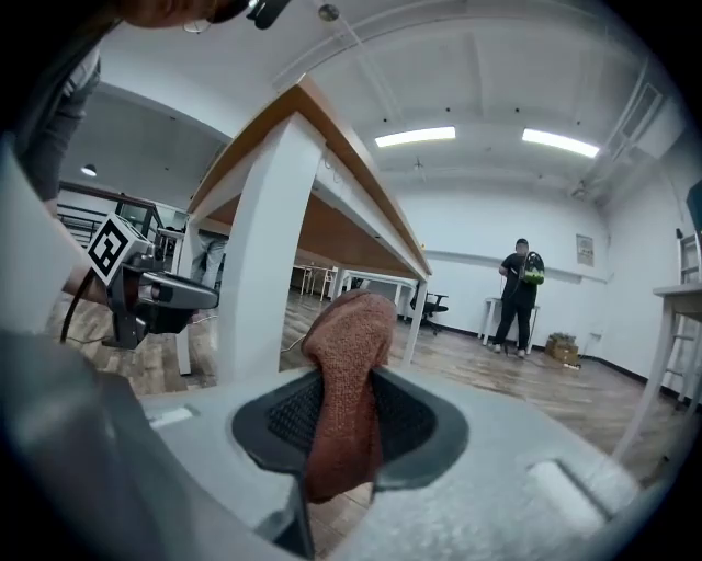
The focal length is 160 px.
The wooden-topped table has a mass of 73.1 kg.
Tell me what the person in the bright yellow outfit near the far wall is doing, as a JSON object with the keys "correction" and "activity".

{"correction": "The person near the far wall is wearing dark clothes, not a bright yellow outfit.", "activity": "standing"}

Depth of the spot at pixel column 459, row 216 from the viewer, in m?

2.69

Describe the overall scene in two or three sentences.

A gripper holds a piece of soft, reddish-brown material in a white-walled room with a wood-look floor and bright ceiling lights. A table with a wooden top and white legs stands close by, and a person at the left edge is near a device with a black-and-white square marker. Another person in dark clothes stands near the far wall.

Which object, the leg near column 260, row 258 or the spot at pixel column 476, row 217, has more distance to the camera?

spot at pixel column 476, row 217

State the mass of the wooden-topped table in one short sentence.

The wooden-topped table has a mass of 73.1 kg.

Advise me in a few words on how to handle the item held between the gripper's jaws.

Grip gently; it looks soft.

